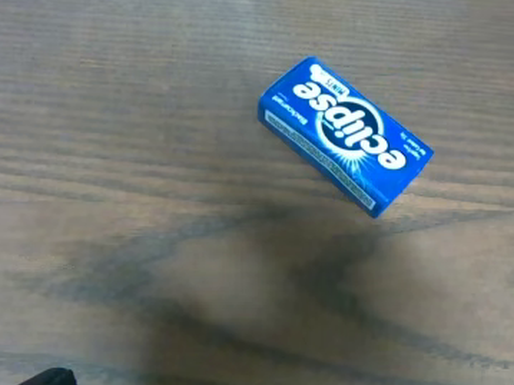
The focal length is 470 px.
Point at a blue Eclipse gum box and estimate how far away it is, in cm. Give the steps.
Location: (338, 130)
Endpoints: (279, 79), (406, 186)
Size in the image = sqrt((406 - 279)^2 + (186 - 79)^2) = 166 px
Physical size: about 7.7 cm
Distance = focal length * physical size / size in the image = 470 * 7.7 / 166 = 21.8 cm
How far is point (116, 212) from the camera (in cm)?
21.2
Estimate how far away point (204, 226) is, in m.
0.213
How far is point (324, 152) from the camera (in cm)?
20.7
